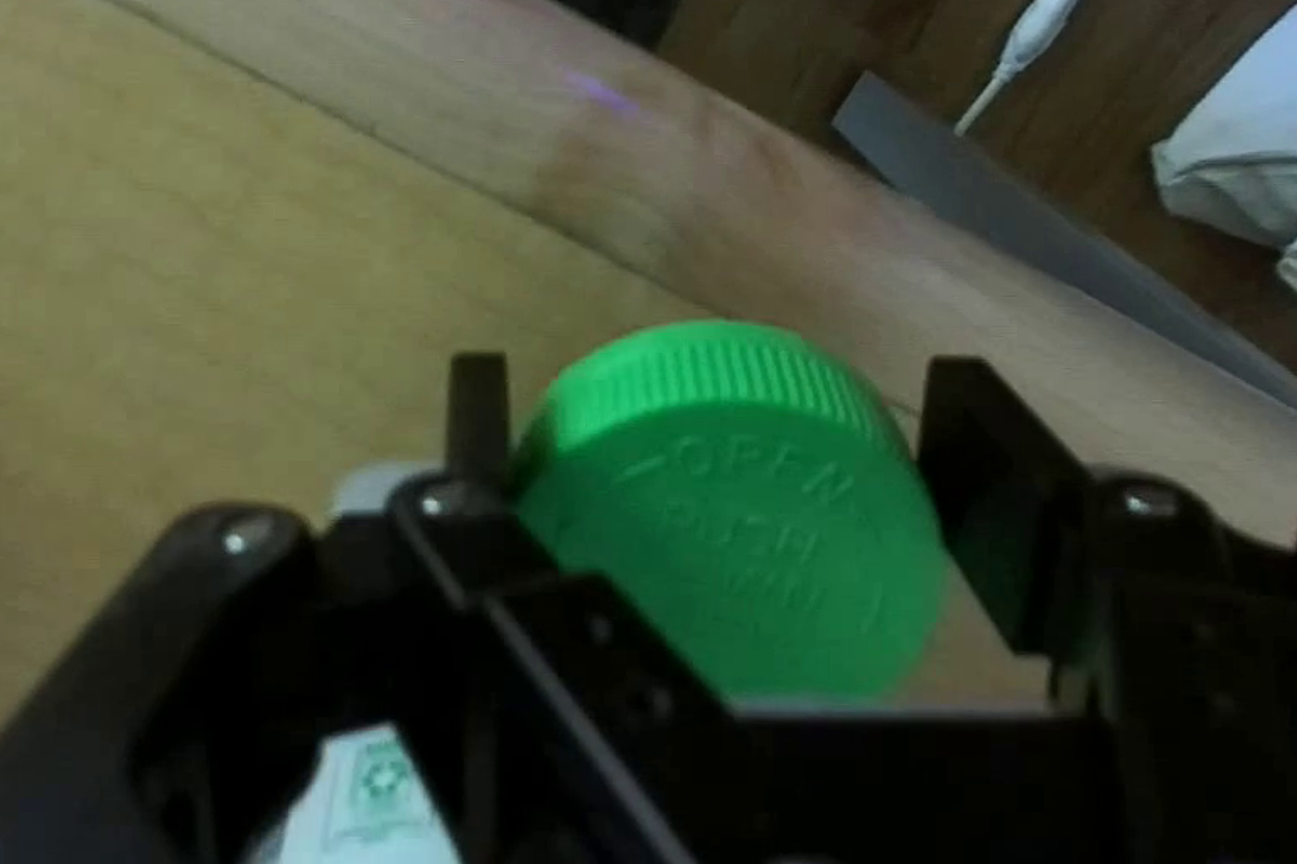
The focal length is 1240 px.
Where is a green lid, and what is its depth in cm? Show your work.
Location: (732, 540)
Edges: (573, 363), (925, 644)
Apparent size = √((925 - 573)² + (644 - 363)²) = 450 px
Real size ≈ 5.8 cm
Distance from the camera = focal length × real size / apparent size = 1240 × 5.8 / 450 = 16.0 cm
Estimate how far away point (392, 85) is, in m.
0.18
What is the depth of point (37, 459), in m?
0.20
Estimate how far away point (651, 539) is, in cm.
15.6
